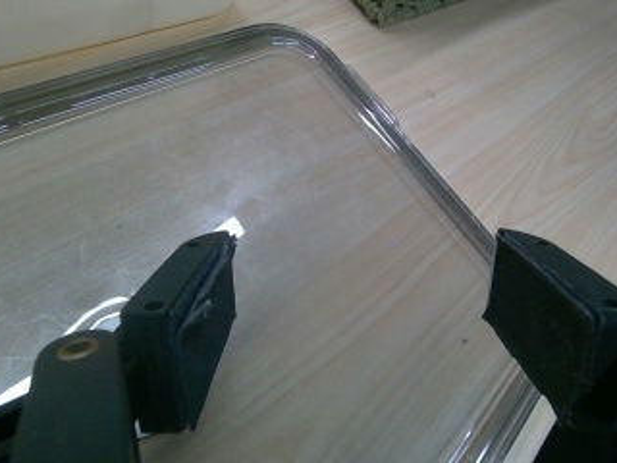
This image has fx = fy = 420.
Looking through the camera, the spot at column 278, row 359 is about 0.14 meters away.
Seen from the camera, the spot at column 78, row 195 lies at a depth of 0.14 meters.
The range from the camera to the spot at column 542, row 139 is 0.25 meters.
The scene depth at the spot at column 409, row 311 is 0.17 meters.
The image puts the spot at column 473, row 263 at a depth of 0.19 meters.
Measured from the camera, the closer of the spot at column 220, row 386 and the spot at column 494, row 354 is the spot at column 220, row 386.
The real-world distance between the spot at column 542, row 139 and the spot at column 473, row 263 is approximately 0.11 meters.
